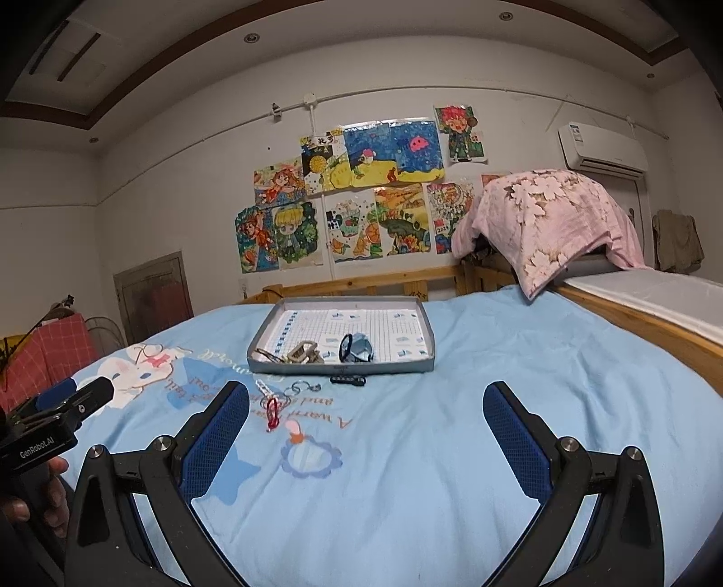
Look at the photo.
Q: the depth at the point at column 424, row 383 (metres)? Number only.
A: 0.42
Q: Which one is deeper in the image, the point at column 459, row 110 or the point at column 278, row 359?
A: point at column 459, row 110
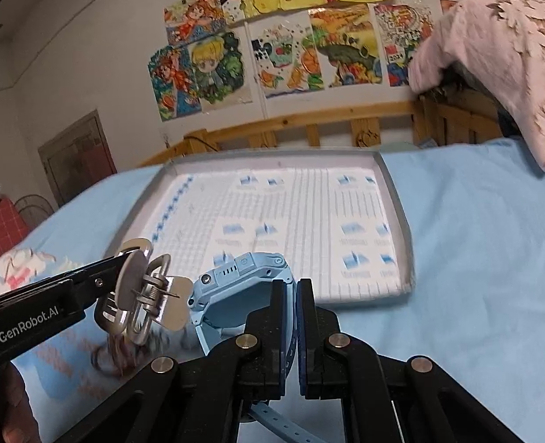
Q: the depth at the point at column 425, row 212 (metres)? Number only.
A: 0.30
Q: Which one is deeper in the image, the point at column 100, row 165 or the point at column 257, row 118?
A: point at column 100, row 165
